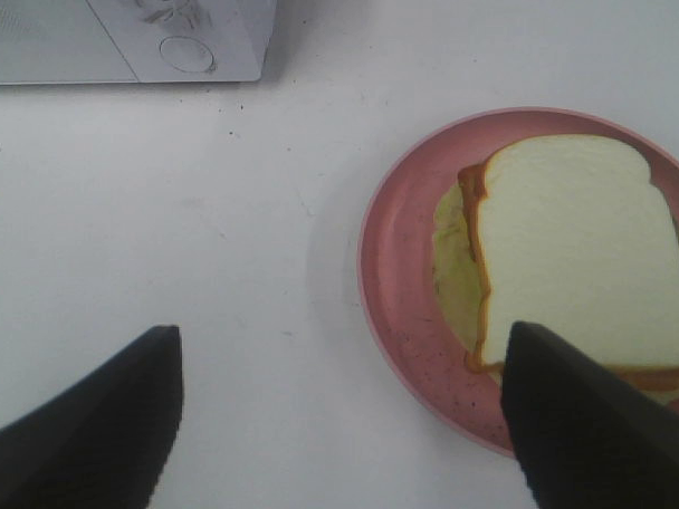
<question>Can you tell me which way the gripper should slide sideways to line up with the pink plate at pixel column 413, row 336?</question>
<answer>right</answer>
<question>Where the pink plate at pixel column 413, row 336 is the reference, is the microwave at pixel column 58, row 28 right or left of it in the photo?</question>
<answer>left</answer>
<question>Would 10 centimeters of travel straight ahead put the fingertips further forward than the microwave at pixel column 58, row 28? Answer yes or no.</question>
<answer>no</answer>
